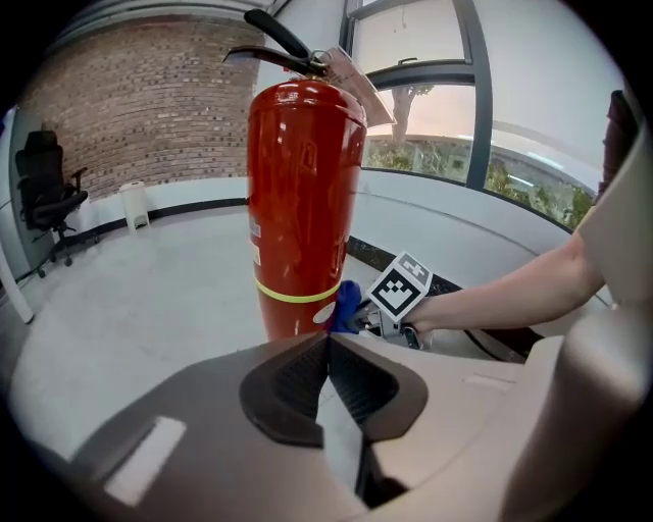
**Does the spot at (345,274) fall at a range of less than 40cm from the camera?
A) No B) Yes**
A

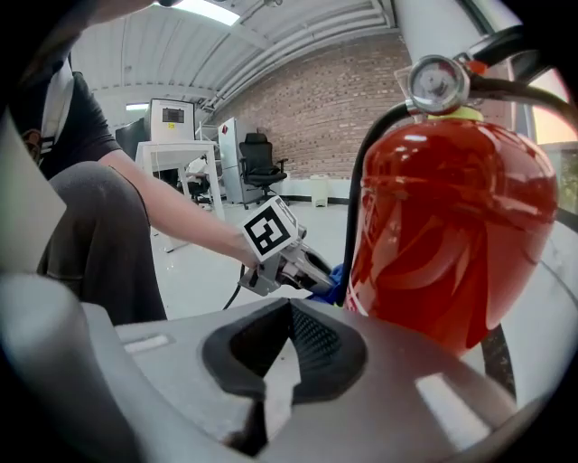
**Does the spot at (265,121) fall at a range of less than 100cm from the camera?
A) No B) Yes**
A

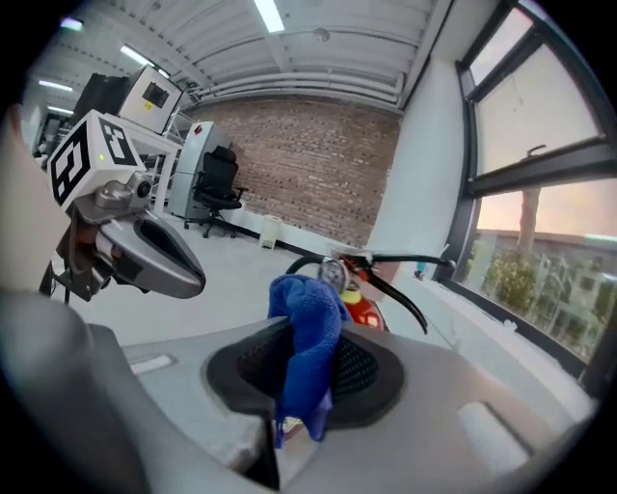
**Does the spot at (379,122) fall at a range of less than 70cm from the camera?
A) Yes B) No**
B

